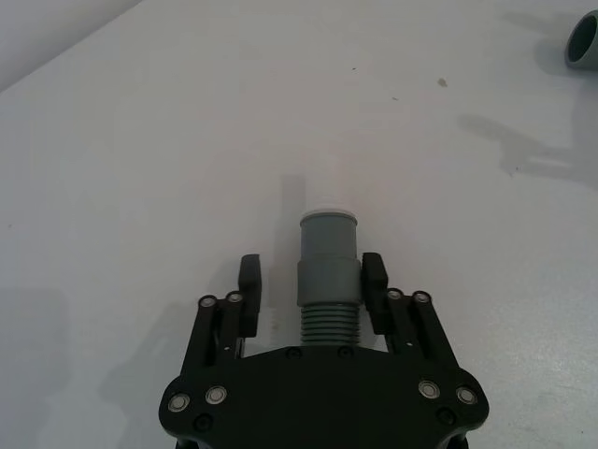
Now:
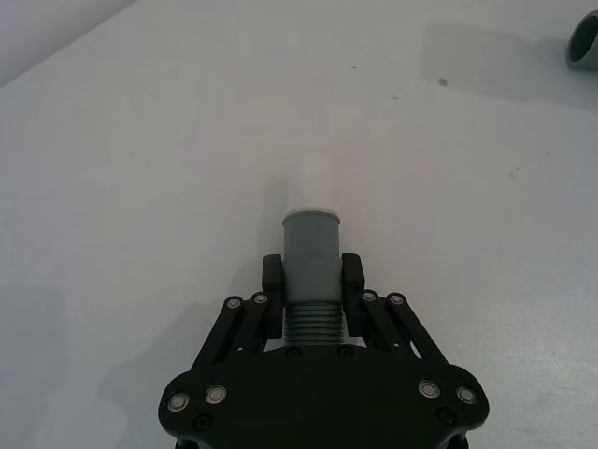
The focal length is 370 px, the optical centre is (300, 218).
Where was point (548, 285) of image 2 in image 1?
[549, 284]
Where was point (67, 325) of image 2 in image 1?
[68, 326]
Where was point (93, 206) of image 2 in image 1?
[93, 206]
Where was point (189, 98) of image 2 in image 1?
[188, 98]
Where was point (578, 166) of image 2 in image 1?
[578, 166]
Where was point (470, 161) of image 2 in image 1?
[470, 160]
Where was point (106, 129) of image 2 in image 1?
[106, 129]
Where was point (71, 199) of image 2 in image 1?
[71, 200]
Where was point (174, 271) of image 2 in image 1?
[174, 272]
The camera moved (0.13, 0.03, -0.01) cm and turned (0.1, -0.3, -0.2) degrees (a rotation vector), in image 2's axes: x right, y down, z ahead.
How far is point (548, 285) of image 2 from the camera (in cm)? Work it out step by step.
Same point in image 1: (549, 284)
Lens distortion: small
Without the rotation = (549, 284) rotated by (-0.1, 0.3, 0.2) degrees = (552, 286)
Parallax in x = 552 - 548 = 4 px, too small to triangulate
Depth by eye ~ 18.7 cm
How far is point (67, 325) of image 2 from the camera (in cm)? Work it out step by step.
Same point in image 1: (68, 326)
Lens distortion: small
Without the rotation = (68, 326) rotated by (-0.1, 0.3, 0.2) degrees = (70, 326)
Parallax in x = 70 - 67 = 3 px, too small to triangulate
Depth by eye ~ 19.2 cm
